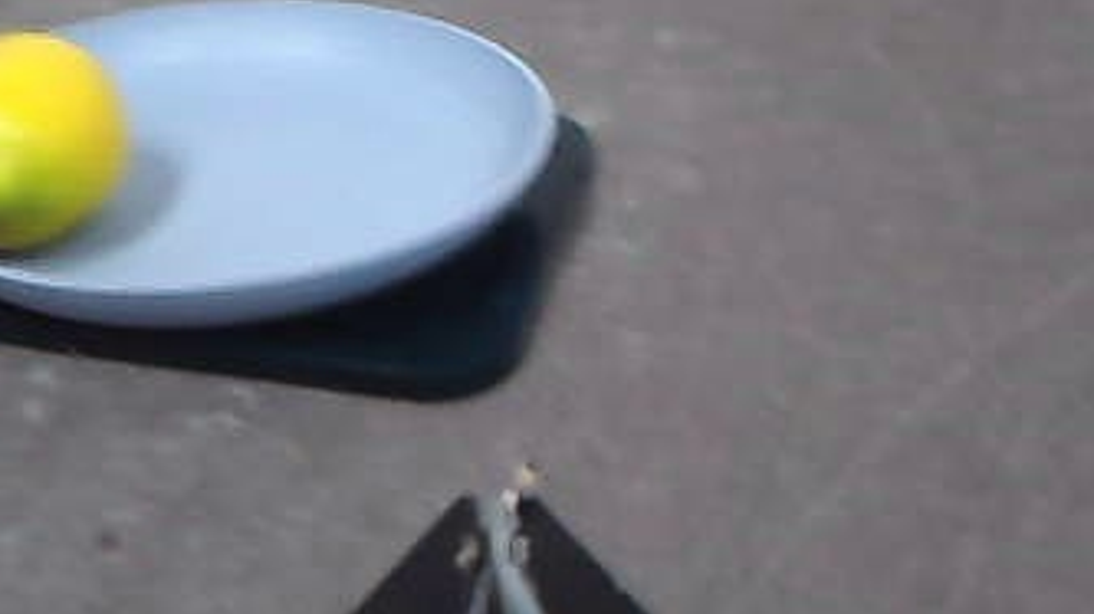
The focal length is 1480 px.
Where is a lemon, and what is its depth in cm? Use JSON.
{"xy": [21, 136], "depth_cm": 39.4}
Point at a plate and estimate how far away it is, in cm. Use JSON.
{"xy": [323, 172], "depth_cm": 46.3}
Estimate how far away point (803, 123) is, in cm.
53.2
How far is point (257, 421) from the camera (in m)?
0.375
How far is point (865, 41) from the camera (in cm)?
60.0
